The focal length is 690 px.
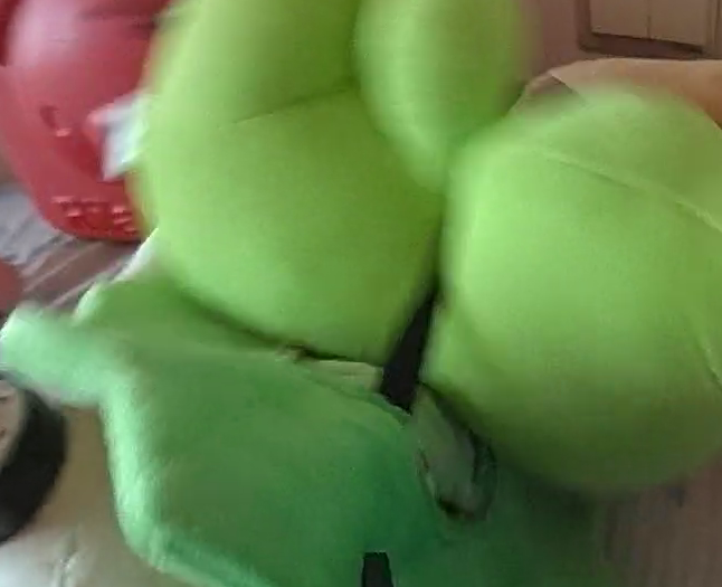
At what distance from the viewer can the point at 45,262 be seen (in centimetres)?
46.1

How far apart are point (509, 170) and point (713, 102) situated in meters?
0.149

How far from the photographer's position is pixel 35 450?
0.172 metres

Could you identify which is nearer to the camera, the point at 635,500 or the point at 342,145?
the point at 342,145

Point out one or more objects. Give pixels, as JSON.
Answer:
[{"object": "green plush", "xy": [459, 256]}]

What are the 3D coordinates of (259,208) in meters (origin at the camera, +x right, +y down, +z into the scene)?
(-0.022, -0.019, 0.150)

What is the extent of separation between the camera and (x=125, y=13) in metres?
0.309

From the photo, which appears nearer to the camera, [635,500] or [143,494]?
[143,494]

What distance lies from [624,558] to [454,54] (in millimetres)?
186

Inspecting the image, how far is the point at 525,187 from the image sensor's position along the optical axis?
129 mm

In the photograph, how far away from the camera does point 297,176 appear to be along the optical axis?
5.99 inches

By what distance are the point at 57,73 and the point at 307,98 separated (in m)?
0.254

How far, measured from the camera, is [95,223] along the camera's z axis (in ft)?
1.436

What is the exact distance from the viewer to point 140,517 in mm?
88

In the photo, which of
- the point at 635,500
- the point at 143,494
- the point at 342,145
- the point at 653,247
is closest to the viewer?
the point at 143,494

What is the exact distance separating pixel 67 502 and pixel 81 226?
12.66 inches

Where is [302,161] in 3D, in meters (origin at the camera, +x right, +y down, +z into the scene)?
(-0.013, -0.030, 0.153)

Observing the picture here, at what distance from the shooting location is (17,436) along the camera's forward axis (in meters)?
0.172
